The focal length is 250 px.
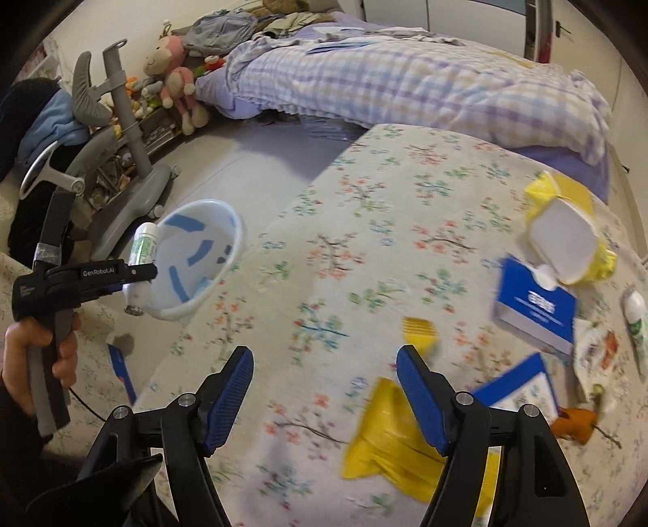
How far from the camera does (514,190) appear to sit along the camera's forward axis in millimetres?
229

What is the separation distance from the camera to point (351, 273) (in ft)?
0.70

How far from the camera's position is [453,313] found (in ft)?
0.59

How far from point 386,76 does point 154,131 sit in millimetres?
1512

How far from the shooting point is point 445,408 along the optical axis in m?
0.07

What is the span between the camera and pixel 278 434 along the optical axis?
0.517ft

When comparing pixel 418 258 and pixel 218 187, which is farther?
pixel 218 187

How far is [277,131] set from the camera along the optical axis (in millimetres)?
1021

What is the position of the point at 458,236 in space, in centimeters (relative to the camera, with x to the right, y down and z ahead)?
(12.7, -4.8, 21.4)

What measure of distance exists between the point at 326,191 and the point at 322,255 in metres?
0.10

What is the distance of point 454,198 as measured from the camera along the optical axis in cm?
23.6

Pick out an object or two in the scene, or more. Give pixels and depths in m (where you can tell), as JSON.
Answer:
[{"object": "small bottle", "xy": [638, 324]}, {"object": "yellow wrapper", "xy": [385, 430], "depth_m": 0.133}, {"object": "blue box", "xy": [535, 312], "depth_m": 0.146}]

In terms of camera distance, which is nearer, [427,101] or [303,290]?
[303,290]

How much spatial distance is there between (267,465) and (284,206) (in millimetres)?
707

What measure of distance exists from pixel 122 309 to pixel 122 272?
723 millimetres

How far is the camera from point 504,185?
0.23 metres

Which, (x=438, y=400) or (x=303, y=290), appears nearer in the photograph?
(x=438, y=400)

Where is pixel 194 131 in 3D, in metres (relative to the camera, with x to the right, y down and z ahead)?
(-0.879, -1.031, 1.265)
